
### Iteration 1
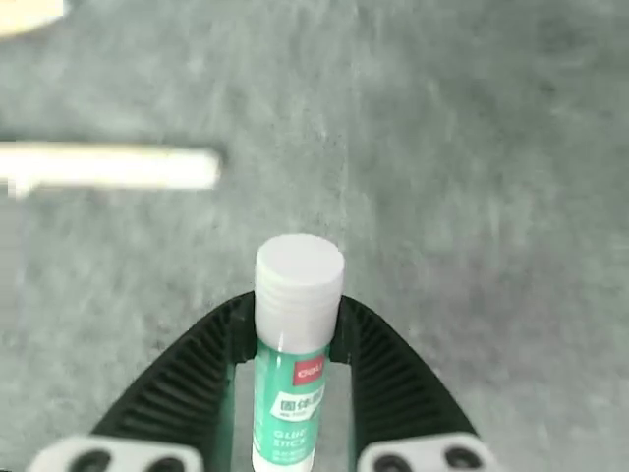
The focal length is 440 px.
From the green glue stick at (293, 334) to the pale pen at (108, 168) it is 0.083 metres.
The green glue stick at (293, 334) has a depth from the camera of 0.107 metres.
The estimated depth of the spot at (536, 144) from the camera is 0.137 metres.
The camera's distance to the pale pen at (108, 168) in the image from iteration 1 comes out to 0.141 metres.
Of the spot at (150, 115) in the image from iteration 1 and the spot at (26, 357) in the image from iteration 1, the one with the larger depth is the spot at (26, 357) in the image from iteration 1.

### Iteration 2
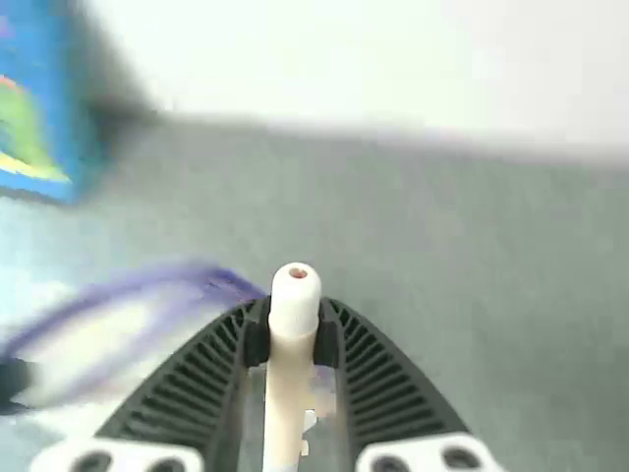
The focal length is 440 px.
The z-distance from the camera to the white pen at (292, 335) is 0.123 metres.

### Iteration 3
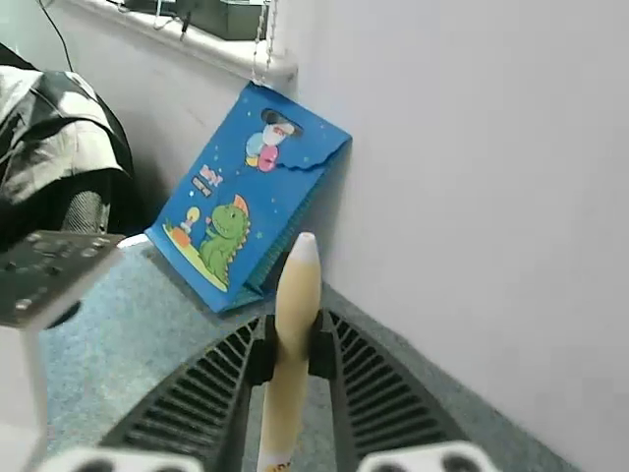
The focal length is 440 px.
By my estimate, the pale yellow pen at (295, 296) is 0.121 metres from the camera.
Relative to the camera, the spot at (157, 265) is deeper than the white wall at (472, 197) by 0.167 metres.
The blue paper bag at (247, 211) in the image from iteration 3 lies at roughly 0.550 metres from the camera.
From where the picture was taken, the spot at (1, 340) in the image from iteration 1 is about 0.203 metres away.
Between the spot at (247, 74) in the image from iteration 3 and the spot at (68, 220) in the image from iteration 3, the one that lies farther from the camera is the spot at (68, 220) in the image from iteration 3.
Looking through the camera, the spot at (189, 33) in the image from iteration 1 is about 0.126 metres away.
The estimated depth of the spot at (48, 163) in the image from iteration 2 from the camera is 0.514 metres.
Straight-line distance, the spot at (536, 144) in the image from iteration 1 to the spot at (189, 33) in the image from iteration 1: 0.108 metres.
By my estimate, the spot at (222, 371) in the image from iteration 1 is 0.096 metres from the camera.
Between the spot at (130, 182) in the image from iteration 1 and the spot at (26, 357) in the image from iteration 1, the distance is 0.119 metres.
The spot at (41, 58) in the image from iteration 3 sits 1.094 metres from the camera.
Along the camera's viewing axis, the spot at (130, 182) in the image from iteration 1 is 0.154 metres out.
